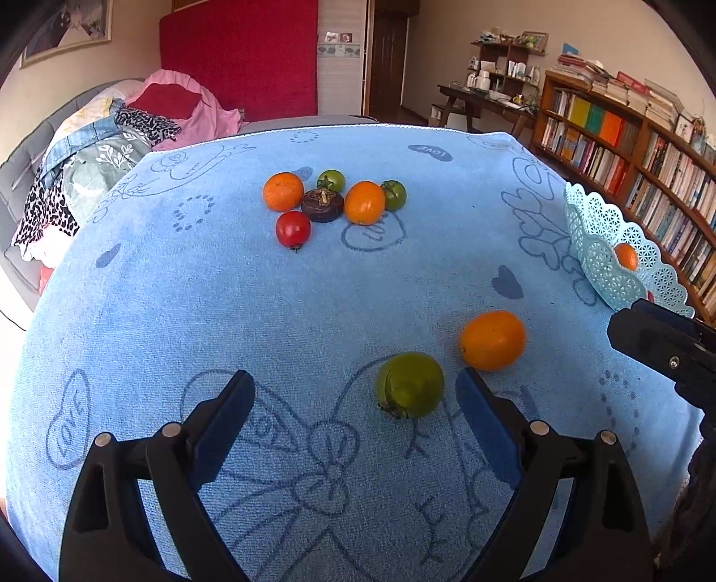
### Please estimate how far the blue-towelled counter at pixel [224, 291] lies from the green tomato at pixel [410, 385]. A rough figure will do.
6 inches

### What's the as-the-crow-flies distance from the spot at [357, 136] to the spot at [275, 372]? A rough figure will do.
16 inches

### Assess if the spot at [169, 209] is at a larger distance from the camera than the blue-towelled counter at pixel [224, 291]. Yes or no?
yes

